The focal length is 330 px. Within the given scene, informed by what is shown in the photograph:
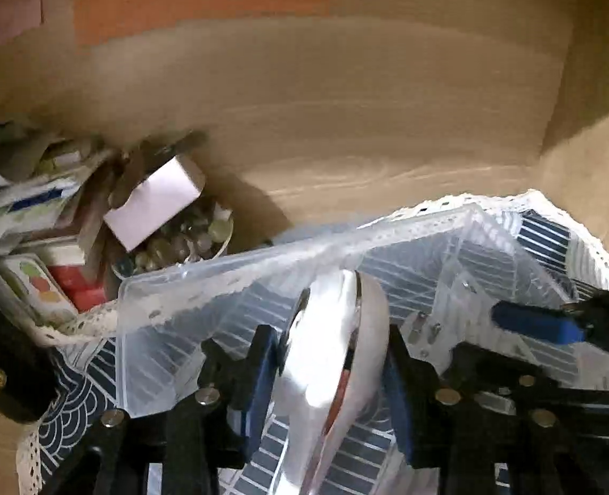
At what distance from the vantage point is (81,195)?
0.600 ft

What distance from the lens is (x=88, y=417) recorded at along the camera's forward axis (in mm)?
165

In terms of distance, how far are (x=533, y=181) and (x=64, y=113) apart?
0.56 metres

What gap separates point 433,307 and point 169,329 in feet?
0.67

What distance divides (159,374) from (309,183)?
8.73 inches

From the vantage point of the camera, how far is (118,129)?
234 millimetres

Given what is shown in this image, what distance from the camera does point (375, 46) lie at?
24.1 centimetres

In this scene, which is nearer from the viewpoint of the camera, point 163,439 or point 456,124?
point 163,439

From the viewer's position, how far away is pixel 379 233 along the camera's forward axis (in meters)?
0.28

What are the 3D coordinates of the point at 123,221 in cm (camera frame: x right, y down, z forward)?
(-13.0, -1.9, 21.0)

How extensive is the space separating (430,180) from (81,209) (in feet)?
1.14

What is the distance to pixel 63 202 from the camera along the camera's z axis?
0.15 metres

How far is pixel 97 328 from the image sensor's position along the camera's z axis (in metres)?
0.20

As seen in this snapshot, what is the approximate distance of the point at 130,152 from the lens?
250 millimetres

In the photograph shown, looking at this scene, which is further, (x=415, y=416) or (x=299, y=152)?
(x=299, y=152)

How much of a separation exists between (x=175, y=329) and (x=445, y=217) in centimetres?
21.5

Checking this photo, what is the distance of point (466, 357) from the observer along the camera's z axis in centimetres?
14.1

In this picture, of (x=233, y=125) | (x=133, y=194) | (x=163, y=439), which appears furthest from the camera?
(x=233, y=125)

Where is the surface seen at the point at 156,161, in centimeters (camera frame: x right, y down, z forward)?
(-10.5, -6.0, 20.9)

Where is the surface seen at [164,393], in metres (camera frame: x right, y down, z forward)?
(-0.092, 0.093, 0.183)

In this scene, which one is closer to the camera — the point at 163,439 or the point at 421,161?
the point at 163,439

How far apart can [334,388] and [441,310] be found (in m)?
0.20

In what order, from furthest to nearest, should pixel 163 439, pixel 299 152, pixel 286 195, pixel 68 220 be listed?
pixel 286 195 > pixel 299 152 > pixel 68 220 > pixel 163 439
